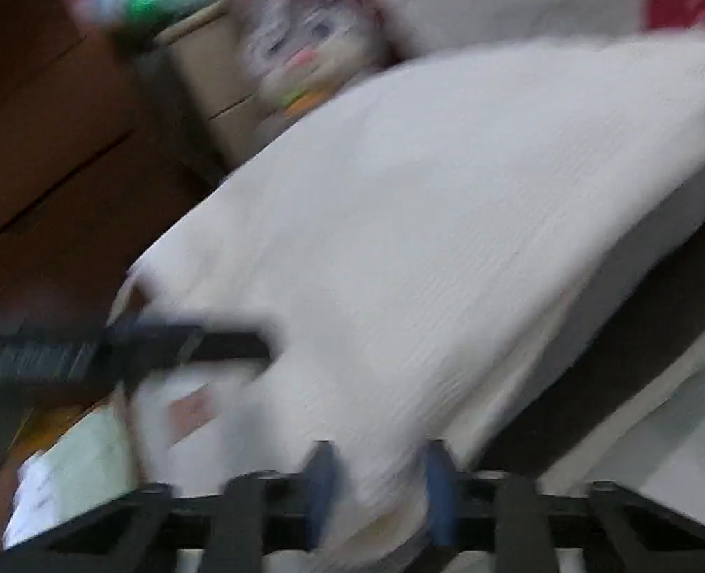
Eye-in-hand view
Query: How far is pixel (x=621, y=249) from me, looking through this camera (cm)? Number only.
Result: 20.5
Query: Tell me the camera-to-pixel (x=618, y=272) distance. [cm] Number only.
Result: 21.1
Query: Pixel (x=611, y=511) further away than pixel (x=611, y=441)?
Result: No.
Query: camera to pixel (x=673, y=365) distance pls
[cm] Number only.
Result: 25.9
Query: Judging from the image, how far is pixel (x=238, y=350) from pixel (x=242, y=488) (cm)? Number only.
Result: 10.6
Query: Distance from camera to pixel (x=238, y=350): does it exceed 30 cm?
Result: No.
